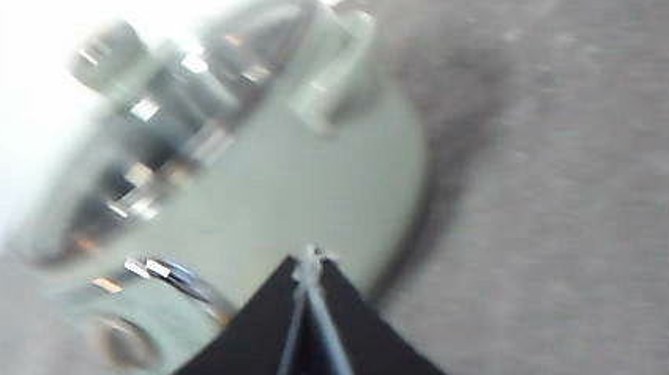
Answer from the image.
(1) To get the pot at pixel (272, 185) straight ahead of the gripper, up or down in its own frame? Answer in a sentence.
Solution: Shift down.
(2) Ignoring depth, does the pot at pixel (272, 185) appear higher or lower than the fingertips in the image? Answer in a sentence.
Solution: The pot at pixel (272, 185) is higher in the image.
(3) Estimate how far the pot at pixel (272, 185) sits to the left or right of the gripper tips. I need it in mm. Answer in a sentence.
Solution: My estimate is 21mm left.
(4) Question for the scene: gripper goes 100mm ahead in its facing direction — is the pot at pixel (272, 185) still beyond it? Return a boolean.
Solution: True
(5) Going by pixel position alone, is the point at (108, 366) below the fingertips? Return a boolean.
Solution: True.
